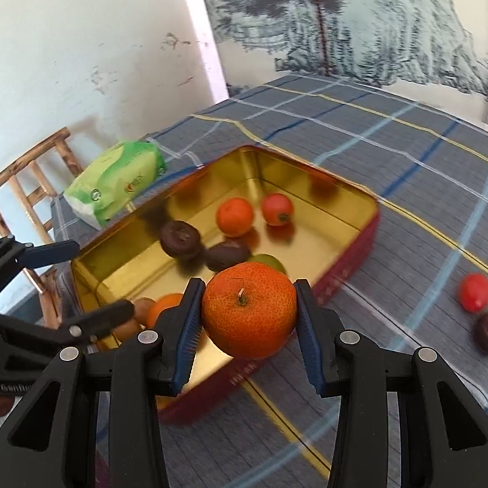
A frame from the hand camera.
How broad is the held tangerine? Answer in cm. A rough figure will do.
4 cm wide.
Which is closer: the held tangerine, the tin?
Should be the held tangerine.
